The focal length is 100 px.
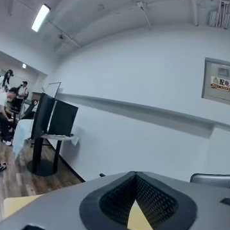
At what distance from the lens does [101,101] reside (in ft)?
5.567

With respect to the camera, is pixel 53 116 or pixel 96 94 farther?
pixel 96 94

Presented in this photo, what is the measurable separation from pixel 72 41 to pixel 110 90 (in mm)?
2577

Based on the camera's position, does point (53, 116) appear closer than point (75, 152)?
Yes

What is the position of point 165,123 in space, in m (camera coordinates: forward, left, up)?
(0.993, -0.565, -0.093)

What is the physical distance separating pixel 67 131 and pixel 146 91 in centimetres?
126.7

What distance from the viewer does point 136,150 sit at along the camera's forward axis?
3.620ft

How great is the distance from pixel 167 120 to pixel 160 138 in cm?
23.0

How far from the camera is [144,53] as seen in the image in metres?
1.288

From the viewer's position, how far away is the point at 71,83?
229.6cm

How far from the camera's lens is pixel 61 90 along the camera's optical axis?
257.2 centimetres

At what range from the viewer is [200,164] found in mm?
656

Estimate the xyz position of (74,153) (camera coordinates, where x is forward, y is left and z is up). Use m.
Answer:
(1.761, 0.789, -0.726)

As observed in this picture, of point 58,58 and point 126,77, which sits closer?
point 126,77

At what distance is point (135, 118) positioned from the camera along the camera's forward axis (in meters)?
1.236

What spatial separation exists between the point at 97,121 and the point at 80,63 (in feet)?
5.819

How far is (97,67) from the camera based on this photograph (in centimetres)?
184.9
